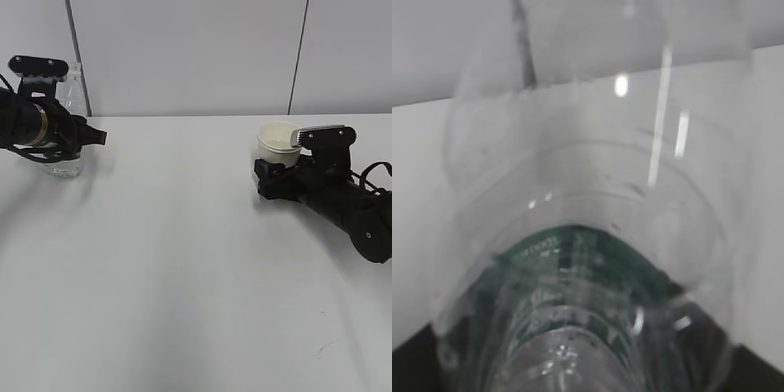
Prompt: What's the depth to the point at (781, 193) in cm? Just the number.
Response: 20.7

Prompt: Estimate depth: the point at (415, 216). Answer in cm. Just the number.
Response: 20.5

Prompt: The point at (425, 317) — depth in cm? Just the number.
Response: 17.9

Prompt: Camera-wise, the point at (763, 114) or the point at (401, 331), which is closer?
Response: point at (401, 331)

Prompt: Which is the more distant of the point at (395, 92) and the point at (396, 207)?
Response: point at (395, 92)

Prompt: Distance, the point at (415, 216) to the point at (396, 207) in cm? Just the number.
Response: 1.3

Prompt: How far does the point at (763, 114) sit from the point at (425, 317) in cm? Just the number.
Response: 20.6

